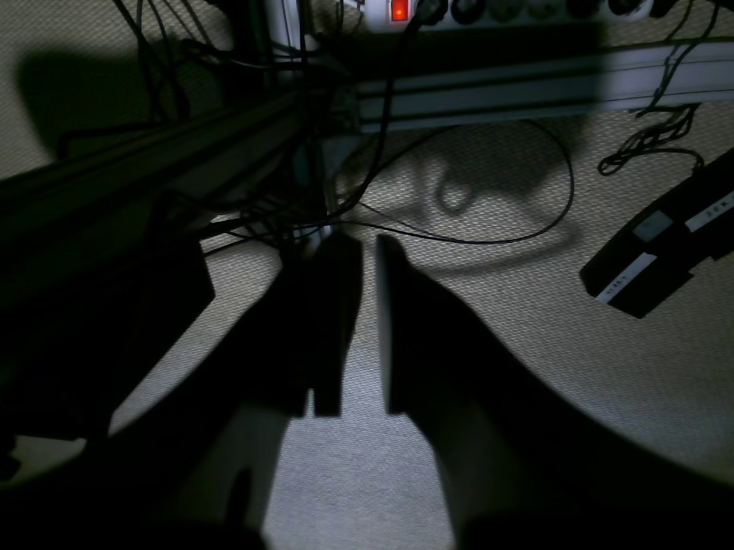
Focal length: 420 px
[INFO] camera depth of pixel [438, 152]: 0.57 metres
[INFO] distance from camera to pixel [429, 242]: 0.62 metres
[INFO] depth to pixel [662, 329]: 0.64 metres
